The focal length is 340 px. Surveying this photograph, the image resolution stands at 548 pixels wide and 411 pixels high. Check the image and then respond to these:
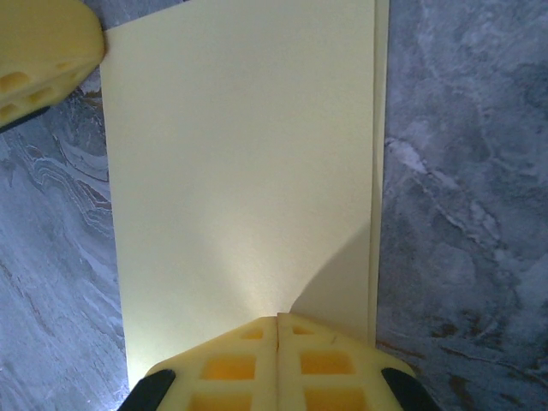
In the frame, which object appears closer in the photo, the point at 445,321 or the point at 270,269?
the point at 445,321

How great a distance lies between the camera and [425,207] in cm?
6.7

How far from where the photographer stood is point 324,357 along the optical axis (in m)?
0.072

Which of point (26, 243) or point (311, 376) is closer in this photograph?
point (311, 376)

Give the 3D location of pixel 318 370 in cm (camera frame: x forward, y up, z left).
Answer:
(7.3, -3.6, -1.0)

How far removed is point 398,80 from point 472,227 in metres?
0.032

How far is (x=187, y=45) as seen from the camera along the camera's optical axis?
0.304 feet

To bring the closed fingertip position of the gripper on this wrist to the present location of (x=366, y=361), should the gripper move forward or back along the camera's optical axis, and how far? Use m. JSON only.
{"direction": "back", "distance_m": 0.028}

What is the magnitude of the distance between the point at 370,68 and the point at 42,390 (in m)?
0.284

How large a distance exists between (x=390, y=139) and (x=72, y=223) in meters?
0.145

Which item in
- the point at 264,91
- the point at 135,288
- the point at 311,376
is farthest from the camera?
the point at 135,288

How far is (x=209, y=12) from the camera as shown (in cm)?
8.6

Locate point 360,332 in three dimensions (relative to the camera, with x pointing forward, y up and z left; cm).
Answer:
(8.1, -3.1, -2.1)

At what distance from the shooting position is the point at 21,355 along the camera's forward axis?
0.771 ft

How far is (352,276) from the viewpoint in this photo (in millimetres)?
79

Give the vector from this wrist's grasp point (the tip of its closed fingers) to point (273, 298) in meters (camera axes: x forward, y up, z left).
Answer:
(0.001, 0.009, 0.002)

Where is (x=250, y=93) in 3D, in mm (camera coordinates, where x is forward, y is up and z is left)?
(84, 28, 6)

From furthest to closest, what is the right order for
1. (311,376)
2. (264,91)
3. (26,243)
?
(26,243), (264,91), (311,376)

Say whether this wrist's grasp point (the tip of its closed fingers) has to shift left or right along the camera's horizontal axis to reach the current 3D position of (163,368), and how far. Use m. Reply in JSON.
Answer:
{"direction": "left", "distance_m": 0.023}

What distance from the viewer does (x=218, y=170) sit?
0.096 m

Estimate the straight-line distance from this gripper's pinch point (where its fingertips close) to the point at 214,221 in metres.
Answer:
0.037

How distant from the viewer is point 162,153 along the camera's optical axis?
0.354ft

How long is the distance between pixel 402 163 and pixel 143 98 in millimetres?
83

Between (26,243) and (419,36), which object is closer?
(419,36)

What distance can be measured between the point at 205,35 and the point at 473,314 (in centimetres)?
9.2

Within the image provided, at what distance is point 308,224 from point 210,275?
4.2 cm

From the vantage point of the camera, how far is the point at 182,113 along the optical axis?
99 millimetres
